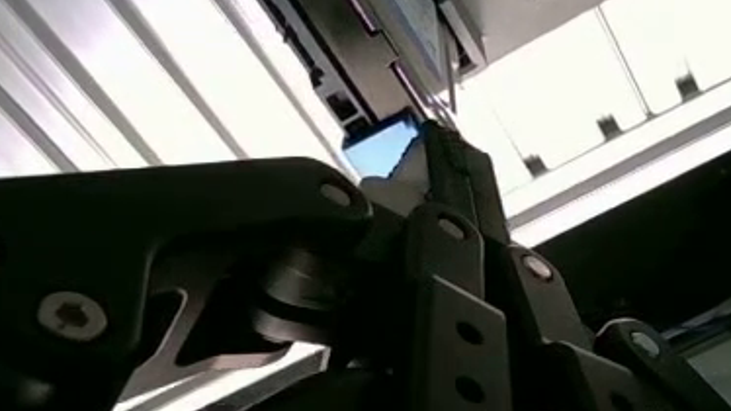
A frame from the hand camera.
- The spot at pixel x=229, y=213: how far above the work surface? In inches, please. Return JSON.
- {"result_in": 10.1}
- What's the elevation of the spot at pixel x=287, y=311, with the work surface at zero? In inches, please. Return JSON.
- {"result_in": 9.9}
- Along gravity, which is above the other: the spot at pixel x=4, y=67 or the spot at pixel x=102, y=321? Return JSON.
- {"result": "spot at pixel x=102, y=321"}
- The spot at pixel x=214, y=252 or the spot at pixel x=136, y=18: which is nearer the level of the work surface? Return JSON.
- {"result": "spot at pixel x=136, y=18"}
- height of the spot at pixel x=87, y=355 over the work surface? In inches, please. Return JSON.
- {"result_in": 11.3}
